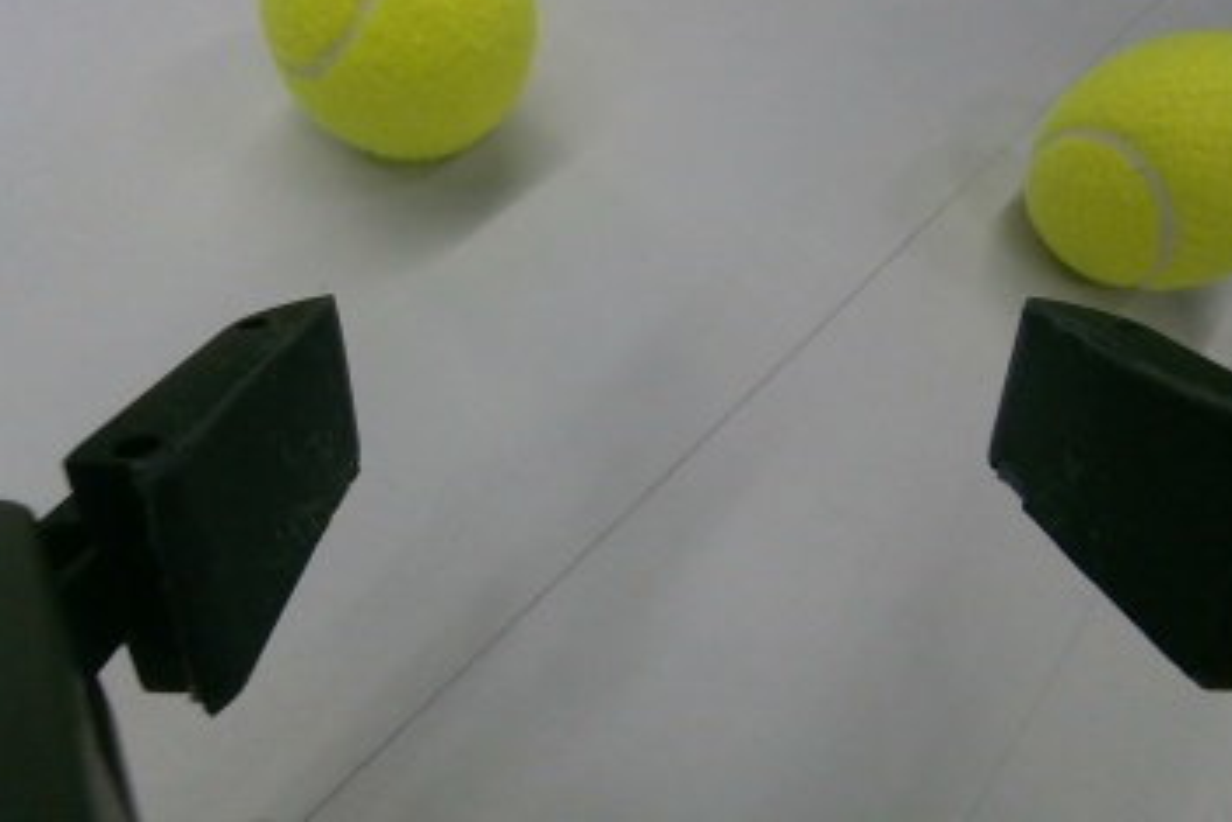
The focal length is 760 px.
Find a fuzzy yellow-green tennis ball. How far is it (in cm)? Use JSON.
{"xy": [1181, 169], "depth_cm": 17.7}
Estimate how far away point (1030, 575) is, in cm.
17.6
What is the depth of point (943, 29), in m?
0.277
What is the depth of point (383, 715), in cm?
14.1
